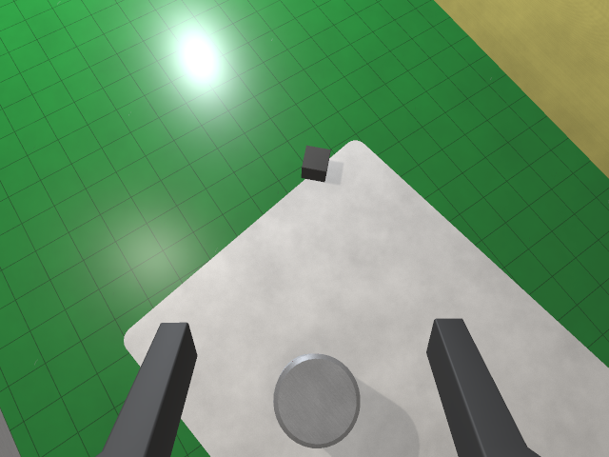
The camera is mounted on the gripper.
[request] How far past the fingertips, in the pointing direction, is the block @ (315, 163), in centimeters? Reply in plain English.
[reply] The approach-axis offset between the TCP and the block @ (315, 163) is 36.5 cm.
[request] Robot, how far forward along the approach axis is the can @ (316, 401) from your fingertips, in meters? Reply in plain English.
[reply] The gripper's remaining advance to be level with the can @ (316, 401) is 0.109 m.
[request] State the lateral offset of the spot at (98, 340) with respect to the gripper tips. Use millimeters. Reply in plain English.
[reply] The off-center distance of the spot at (98, 340) from the gripper centerline is 234 mm left.
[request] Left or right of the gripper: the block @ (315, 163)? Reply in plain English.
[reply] From the hand's current position, the block @ (315, 163) is to the right.
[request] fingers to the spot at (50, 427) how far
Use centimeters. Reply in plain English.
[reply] The straight-line distance between the gripper tips and the spot at (50, 427) is 43.8 cm.
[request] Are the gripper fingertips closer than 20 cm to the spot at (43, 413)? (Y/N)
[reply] N
